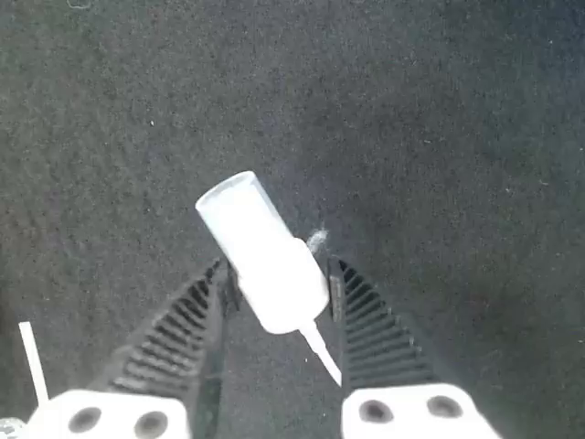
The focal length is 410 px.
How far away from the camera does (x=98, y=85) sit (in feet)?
0.586

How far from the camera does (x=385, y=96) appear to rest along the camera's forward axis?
0.573 ft

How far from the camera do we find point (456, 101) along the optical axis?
0.569 ft

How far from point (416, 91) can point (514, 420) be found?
0.476ft

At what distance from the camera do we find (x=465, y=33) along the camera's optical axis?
0.172m

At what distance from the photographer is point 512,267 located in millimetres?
174

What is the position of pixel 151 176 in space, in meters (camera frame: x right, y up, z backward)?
(-0.059, 0.016, -0.179)

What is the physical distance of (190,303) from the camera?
107 millimetres

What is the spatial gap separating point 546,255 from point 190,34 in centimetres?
17.5

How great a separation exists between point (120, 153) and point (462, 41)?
0.152 metres

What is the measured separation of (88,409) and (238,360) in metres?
0.109

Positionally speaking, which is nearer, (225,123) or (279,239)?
(279,239)

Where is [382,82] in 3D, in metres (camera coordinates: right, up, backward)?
(0.040, 0.055, -0.174)

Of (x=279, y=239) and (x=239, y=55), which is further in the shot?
(x=239, y=55)

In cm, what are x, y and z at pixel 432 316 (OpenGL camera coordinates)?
(6.2, -4.4, -17.6)

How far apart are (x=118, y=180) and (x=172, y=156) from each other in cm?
2.6

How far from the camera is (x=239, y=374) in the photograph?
7.10 inches

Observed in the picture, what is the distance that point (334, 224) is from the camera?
0.177 metres

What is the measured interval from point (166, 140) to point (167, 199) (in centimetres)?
2.6

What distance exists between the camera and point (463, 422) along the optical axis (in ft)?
0.240

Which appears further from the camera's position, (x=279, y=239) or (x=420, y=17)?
(x=420, y=17)
